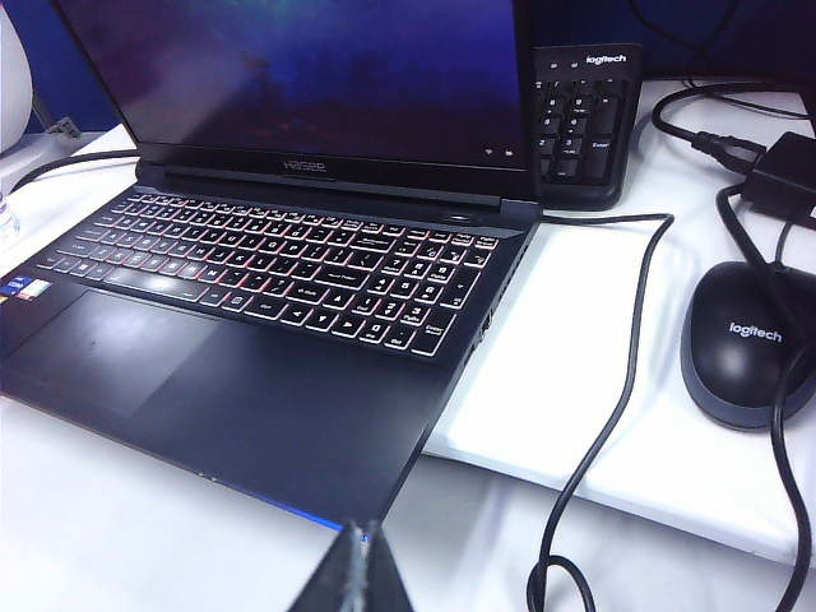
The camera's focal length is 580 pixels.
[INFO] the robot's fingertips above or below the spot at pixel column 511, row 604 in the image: Above.
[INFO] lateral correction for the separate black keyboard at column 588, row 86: Right.
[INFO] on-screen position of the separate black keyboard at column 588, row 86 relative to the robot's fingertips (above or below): Above.
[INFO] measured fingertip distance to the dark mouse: 21.1 cm.
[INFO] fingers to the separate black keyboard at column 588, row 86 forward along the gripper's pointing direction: 39.4 cm.
